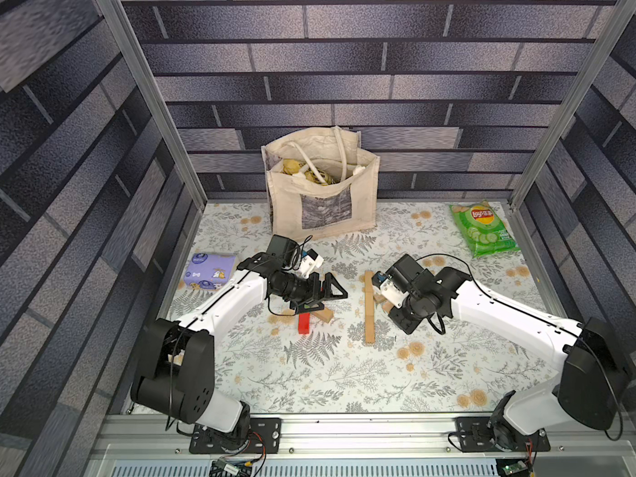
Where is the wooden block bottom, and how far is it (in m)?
(369, 303), 0.965 m
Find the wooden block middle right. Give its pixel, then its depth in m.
(370, 321), 0.936 m
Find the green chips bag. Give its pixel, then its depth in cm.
(480, 225), 107.8 cm
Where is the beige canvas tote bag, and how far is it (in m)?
(319, 179), 0.958 m
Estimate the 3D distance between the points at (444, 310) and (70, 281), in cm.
74.2
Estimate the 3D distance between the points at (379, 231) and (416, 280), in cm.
51.2
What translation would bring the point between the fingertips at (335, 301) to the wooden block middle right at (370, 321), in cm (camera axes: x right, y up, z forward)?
9.8, -7.7, 10.3
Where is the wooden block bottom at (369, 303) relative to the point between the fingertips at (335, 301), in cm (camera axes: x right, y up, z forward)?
9.7, -3.5, 13.2
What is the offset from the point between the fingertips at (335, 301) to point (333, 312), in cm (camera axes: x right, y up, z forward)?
-0.7, -5.7, 11.8
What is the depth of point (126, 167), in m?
0.844
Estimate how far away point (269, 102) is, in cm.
97.7
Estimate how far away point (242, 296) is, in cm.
56.0
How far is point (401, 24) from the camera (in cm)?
82.4
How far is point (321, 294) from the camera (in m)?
0.745
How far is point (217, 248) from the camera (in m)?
1.100
